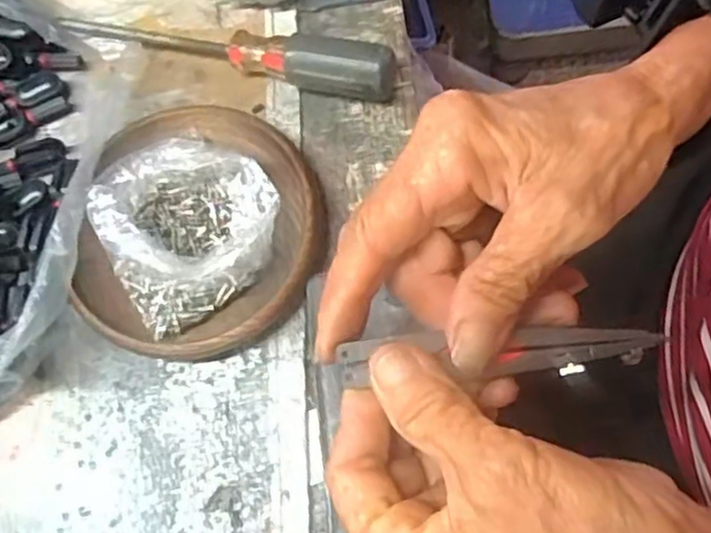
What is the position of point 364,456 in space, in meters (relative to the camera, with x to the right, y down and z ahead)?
(0.003, 0.057, 0.206)

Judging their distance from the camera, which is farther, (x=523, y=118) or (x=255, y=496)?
(x=255, y=496)

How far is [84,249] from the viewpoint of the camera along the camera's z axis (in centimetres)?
32.0

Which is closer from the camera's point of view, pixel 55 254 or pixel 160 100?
pixel 55 254

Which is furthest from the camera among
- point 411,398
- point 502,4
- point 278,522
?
point 502,4

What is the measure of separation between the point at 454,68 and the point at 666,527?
3.086 feet

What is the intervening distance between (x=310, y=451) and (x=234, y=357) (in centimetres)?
5.4

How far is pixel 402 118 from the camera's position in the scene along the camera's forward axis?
1.106 ft

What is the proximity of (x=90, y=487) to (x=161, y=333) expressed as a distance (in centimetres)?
7.4

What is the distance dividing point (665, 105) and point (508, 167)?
0.053m

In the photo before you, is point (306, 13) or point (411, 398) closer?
point (411, 398)

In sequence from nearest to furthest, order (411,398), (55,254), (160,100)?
(411,398) → (55,254) → (160,100)

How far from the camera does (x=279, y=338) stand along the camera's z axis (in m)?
0.306

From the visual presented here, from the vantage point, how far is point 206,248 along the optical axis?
32.0 cm

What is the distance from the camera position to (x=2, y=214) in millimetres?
335

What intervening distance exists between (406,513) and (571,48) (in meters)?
0.922

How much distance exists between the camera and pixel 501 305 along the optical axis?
20.5cm

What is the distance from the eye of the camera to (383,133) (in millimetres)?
335

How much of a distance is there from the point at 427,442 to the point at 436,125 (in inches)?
3.54

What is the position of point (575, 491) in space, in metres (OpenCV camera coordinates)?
(0.054, 0.055, 0.164)

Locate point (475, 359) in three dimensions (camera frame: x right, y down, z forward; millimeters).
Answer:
(36, 28, 205)

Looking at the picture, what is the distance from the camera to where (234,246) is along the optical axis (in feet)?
0.959

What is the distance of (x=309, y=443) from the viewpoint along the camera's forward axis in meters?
0.289
